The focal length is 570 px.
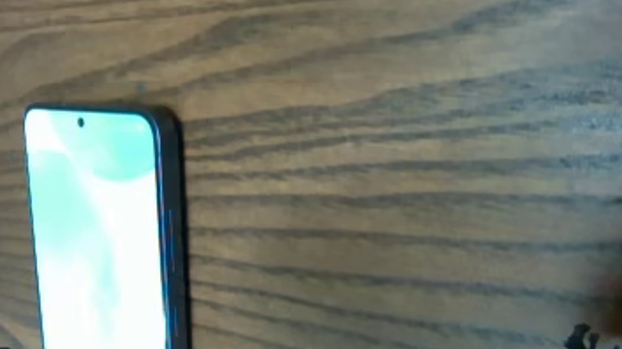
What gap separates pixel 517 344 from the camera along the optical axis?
0.120 metres

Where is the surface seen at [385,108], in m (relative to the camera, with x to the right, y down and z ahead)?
(0.016, -0.015, 0.129)

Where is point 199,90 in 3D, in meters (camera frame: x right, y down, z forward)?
(-0.031, -0.024, 0.160)

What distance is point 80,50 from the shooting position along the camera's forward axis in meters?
0.187

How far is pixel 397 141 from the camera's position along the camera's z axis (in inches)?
5.06

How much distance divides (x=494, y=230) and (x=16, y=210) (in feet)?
0.626

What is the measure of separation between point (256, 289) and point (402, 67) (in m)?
0.074

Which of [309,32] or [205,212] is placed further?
[205,212]

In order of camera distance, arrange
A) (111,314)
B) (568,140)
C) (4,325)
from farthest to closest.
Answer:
(4,325) > (111,314) > (568,140)

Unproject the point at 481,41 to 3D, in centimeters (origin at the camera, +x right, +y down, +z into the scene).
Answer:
(3.4, -2.7, 11.5)

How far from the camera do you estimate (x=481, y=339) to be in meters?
0.124

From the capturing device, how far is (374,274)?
0.137 meters

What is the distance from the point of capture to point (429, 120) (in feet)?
0.407

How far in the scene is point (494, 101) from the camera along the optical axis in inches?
4.56

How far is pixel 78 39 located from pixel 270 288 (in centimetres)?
10.6

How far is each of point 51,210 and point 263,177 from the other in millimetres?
88

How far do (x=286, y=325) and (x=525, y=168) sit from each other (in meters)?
0.076

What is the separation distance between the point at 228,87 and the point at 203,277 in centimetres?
5.8

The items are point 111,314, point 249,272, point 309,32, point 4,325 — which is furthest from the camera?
point 4,325

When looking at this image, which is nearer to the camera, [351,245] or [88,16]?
[351,245]

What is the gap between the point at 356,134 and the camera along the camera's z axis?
0.440ft

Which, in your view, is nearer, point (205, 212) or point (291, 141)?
point (291, 141)

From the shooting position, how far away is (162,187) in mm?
162
